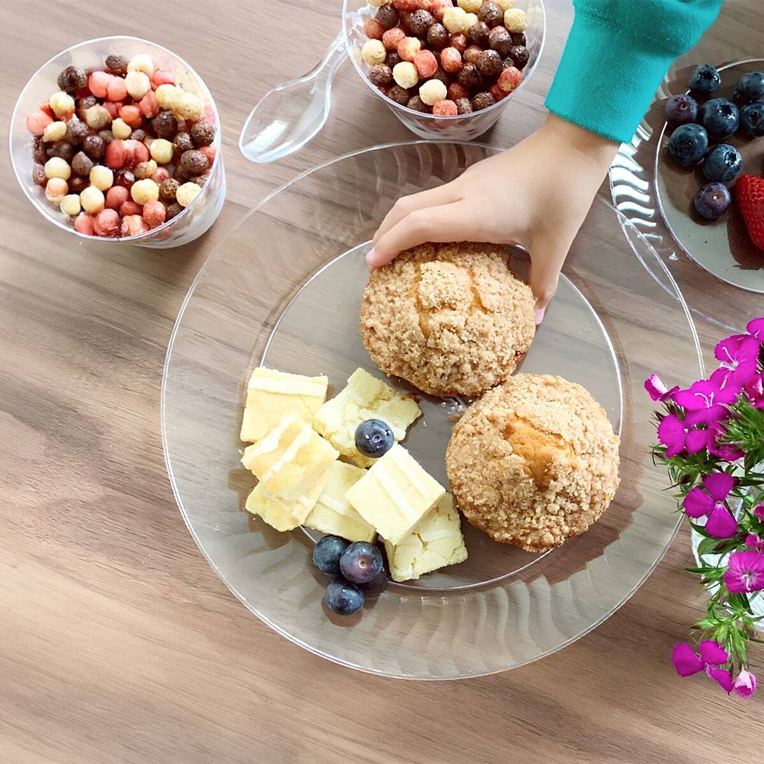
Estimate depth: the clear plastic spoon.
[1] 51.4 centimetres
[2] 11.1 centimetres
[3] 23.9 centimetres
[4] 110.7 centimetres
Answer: 1
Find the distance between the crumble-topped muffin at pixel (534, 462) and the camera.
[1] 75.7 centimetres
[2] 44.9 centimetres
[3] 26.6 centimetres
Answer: 2
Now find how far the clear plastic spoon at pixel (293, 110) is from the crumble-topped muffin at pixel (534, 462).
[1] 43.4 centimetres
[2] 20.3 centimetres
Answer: 2
